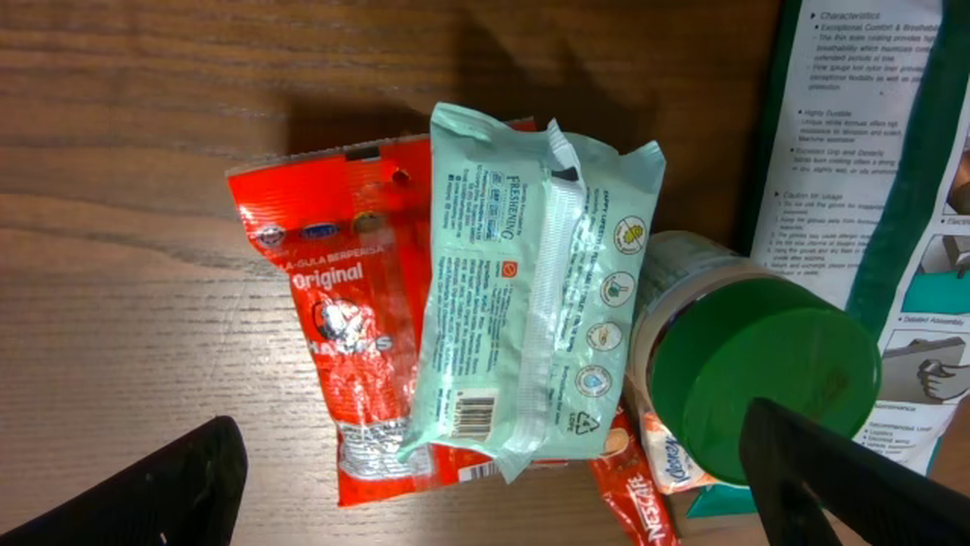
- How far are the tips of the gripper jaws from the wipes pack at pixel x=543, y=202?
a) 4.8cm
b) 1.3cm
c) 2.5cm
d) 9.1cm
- d) 9.1cm
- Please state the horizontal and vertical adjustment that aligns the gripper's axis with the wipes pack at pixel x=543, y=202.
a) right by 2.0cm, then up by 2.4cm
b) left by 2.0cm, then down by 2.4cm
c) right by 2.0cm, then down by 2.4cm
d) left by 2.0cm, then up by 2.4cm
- a) right by 2.0cm, then up by 2.4cm
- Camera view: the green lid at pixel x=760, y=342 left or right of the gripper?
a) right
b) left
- a) right
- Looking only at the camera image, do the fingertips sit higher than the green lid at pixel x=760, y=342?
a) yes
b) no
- b) no
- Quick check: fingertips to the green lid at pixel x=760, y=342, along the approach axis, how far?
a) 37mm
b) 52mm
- b) 52mm
